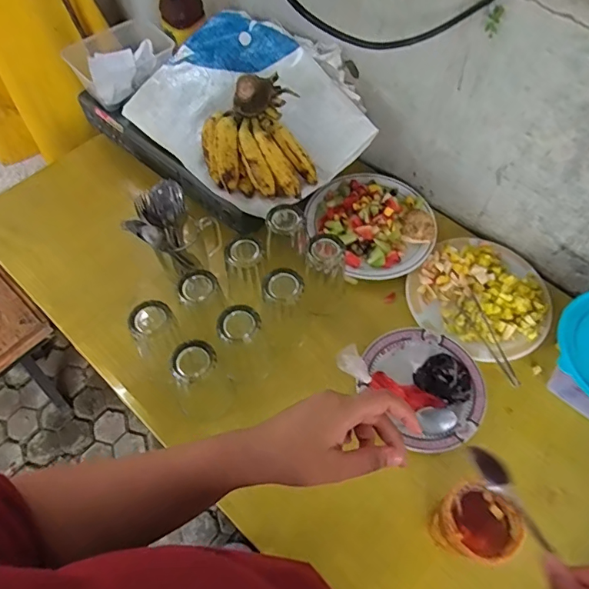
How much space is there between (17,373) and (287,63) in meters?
1.291

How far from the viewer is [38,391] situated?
1.507 metres

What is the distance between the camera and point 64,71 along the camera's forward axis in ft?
3.575

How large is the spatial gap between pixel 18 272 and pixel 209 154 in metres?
0.385

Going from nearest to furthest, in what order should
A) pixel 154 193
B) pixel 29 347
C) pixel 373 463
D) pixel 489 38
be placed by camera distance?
pixel 373 463 → pixel 489 38 → pixel 154 193 → pixel 29 347

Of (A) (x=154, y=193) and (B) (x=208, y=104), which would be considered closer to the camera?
(A) (x=154, y=193)

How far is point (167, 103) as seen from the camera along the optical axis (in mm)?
796

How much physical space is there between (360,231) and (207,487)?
0.504 meters

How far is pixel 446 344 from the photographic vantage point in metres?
0.704

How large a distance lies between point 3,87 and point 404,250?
0.942 meters

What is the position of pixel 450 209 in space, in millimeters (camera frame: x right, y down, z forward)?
(283, -154, 854)

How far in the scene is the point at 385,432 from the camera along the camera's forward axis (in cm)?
40.6

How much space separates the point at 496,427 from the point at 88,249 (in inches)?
28.14

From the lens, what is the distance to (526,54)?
1.874 feet

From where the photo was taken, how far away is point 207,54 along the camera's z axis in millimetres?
809

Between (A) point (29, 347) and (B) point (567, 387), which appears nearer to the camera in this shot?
(B) point (567, 387)

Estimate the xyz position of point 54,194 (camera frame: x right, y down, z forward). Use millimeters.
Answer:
(-448, -188, 881)

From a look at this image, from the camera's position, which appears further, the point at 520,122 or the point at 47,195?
the point at 47,195

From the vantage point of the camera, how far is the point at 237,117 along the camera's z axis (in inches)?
28.87

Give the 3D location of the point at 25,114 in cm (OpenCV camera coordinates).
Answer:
(-63.4, -42.3, 111.2)

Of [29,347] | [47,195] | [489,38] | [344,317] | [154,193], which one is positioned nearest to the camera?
[489,38]

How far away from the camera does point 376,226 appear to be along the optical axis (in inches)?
30.56

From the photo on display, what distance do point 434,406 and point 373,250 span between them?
0.874ft
